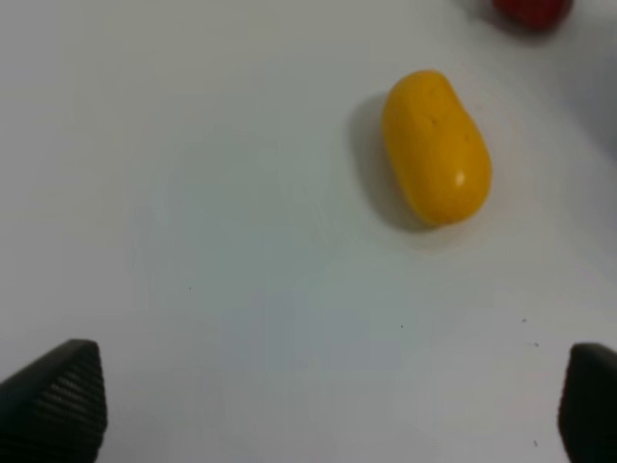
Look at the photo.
(1) distance camera the spot at pixel (78, 14)
No need to be exact.
Solution: I'd say 19in.
(2) Which one is more distant from the lens: the spot at pixel (170, 147) or the spot at pixel (165, 437)?
Solution: Probably the spot at pixel (170, 147).
(3) Report the depth value at the mango near (435, 147). No need to be exact.
Solution: The mango near (435, 147) sits about 14in away.
(4) So how far away from us is the spot at pixel (273, 405) in this picture? No need to be exact.
Solution: It's about 13in away.
(5) What distance is there between the mango near (435, 147) and the spot at pixel (78, 14)? No need to be exact.
Solution: About 12in.
(6) Estimate the camera's range to the spot at pixel (584, 297). No need to be exact.
Solution: I'd say 15in.
